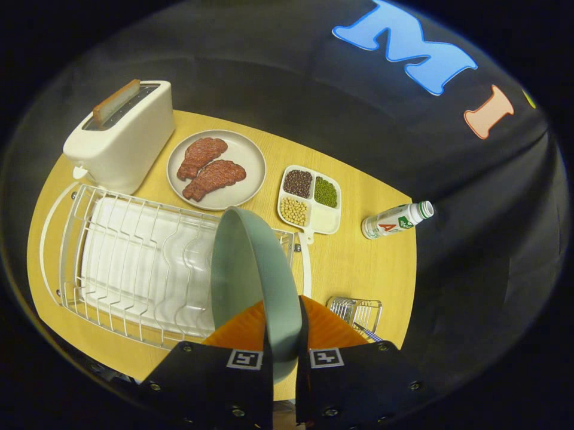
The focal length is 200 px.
### Depth of the table at 353,262 from the viewer? Answer in a sentence.
Its depth is about 17.5 inches.

### How far off is the bottle at 396,220 from whoever took this picture? Tell me briefly.
Somewhere near 15.1 inches.

### Is the distance from the camera to the dish rack at 139,262 smaller than the distance from the camera to the divided tray at 310,200? True or false?
True.

### In this photo, does the spot at 366,291 lie less than 33 inches from the point the shot was taken from? True or false?
True.

### From this vantage point, how far off is the spot at 246,313? Tell me briefly.
Approximately 4.1 inches.

